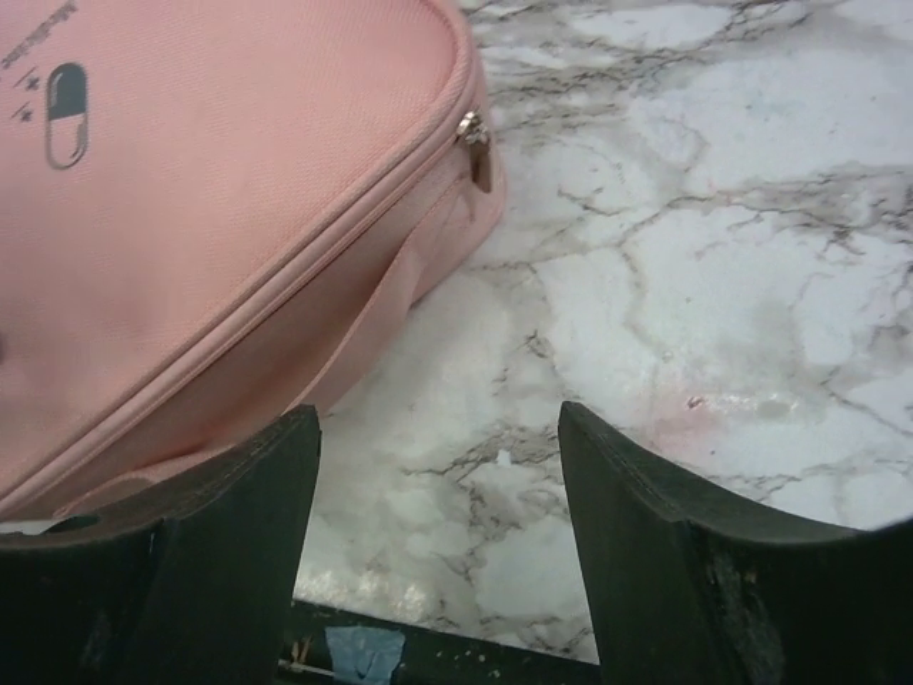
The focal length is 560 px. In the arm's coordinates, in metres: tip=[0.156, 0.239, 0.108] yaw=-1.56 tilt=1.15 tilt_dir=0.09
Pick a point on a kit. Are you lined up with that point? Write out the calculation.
Kit: pixel (187, 214)
Going straight down, the gripper lands at: (486, 449)
Error right in the picture ≈ -0.080 m
Error up in the picture ≈ 0.067 m
Picture right, in the arm's axes = (cos(yaw), sin(yaw)) = (cos(-1.56), sin(-1.56)) = (0.011, -1.000)
Picture up, in the arm's axes = (-sin(yaw), cos(yaw)) = (1.000, 0.011)
Move = error right × picture right + error up × picture up = -0.080 × (0.011, -1.000) + 0.067 × (1.000, 0.011) = (0.066, 0.081) m
Target = tip + move = (0.156, 0.239) + (0.066, 0.081) = (0.222, 0.320) m
Distance to move = √(0.066² + 0.081²) = 0.104 m
Lined up (within 0.02 m)? 0.104 ≥ 0.02, so no
